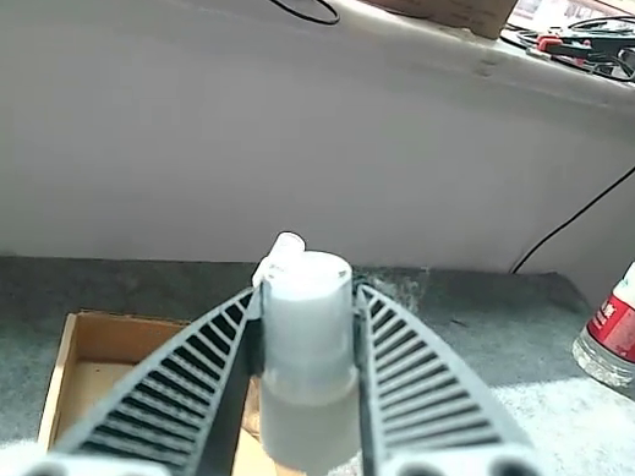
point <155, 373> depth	103 mm
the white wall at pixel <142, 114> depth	434 mm
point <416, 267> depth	680 mm
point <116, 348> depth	394 mm
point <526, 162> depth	646 mm
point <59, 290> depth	444 mm
